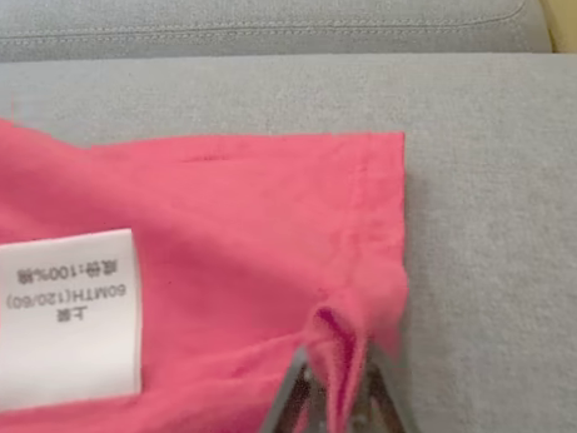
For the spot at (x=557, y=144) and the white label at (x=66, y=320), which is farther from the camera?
Farther: the spot at (x=557, y=144)

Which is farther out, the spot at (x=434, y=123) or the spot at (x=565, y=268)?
The spot at (x=434, y=123).

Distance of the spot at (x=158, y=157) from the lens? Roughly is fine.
It's 242 mm away.

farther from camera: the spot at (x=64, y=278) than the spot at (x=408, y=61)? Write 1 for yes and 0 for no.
0

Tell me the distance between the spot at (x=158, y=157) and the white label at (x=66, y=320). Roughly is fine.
I'd say 111 mm.

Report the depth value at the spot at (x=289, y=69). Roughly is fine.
338 mm.

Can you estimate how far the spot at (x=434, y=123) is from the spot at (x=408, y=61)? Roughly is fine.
That's roughly 80 mm.

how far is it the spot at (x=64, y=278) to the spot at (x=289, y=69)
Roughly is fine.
Straight line: 221 mm.

